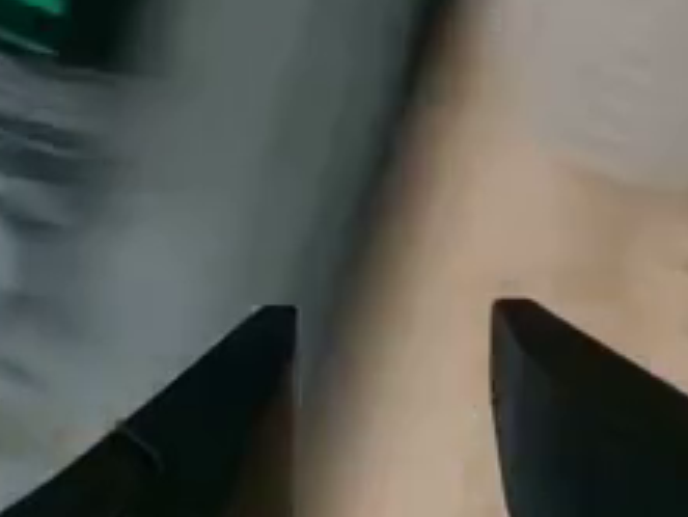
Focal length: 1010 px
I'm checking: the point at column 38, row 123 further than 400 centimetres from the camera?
no
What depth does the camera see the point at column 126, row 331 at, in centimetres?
Its depth is about 255.1 centimetres.
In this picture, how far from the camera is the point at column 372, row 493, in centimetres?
That's 43.9 centimetres.
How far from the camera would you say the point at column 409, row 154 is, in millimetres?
It's 419 millimetres away.
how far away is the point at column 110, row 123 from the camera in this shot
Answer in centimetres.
The camera is 245.2 centimetres from the point at column 110, row 123.
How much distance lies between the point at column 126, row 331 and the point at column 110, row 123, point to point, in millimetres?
About 526 millimetres.
